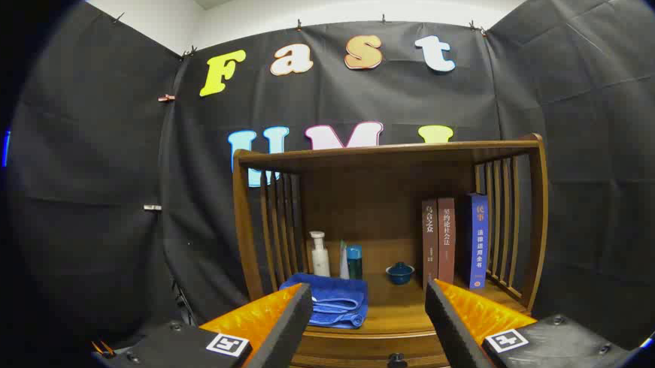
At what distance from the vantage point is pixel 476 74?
3.281 feet

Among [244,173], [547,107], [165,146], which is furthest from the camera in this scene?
[165,146]

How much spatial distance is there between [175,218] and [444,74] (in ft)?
5.42

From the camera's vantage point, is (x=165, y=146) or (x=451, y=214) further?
(x=165, y=146)

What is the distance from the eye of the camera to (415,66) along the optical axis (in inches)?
41.94

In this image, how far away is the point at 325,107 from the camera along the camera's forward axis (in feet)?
3.68

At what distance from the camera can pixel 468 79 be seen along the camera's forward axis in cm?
100.6

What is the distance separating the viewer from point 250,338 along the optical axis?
8.2 cm

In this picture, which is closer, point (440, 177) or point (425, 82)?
point (440, 177)

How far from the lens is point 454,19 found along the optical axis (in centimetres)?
108.4

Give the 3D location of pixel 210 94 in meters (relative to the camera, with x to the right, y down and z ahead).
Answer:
(-0.688, -0.575, 1.215)

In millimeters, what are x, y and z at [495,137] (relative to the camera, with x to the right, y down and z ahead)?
(791, -258, 957)

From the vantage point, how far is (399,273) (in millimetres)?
585

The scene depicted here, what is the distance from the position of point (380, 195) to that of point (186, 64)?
1605mm

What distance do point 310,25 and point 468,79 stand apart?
98.6 centimetres

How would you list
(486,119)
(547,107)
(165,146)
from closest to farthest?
(547,107) → (486,119) → (165,146)

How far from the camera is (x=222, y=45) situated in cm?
127.4

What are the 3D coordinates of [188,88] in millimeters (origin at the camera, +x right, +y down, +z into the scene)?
(-889, -654, 1241)

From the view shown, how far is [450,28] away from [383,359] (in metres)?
1.76

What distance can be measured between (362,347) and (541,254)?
38.9 centimetres

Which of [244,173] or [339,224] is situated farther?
[339,224]

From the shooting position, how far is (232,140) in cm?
115.8

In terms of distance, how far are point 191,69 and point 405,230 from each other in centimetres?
163.5
